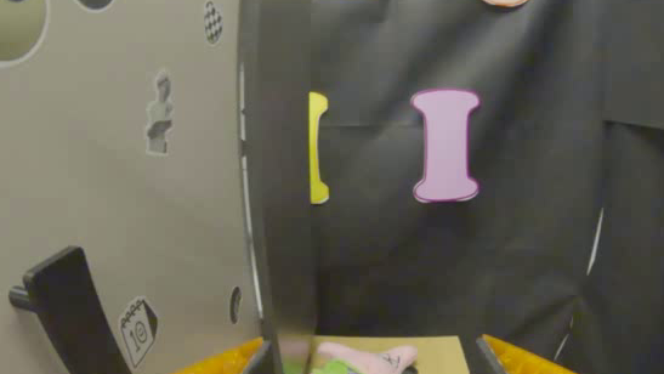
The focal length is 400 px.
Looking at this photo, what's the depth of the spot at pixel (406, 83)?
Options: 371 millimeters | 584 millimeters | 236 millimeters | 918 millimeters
918 millimeters
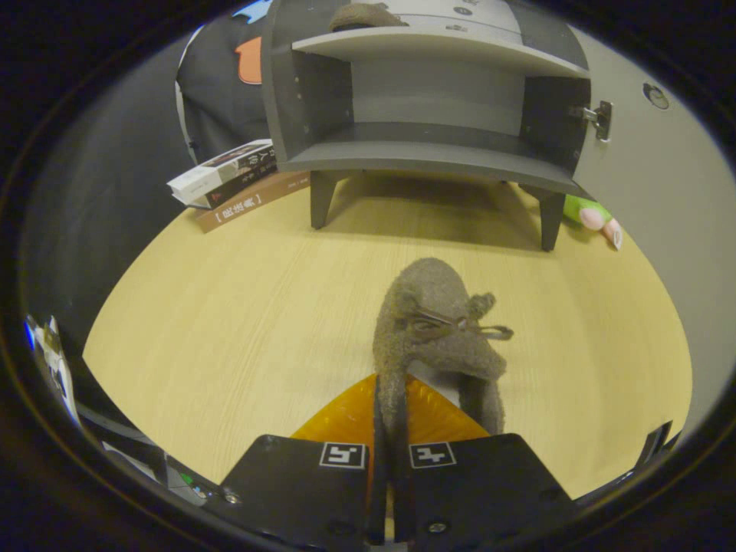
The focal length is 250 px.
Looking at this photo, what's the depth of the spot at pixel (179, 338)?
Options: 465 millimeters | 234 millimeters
234 millimeters
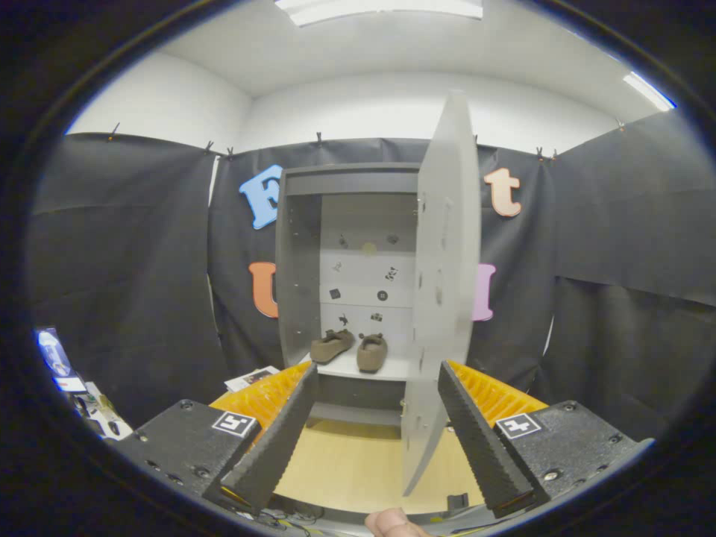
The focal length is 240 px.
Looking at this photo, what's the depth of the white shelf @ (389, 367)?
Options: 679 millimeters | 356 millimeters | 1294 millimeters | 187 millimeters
679 millimeters
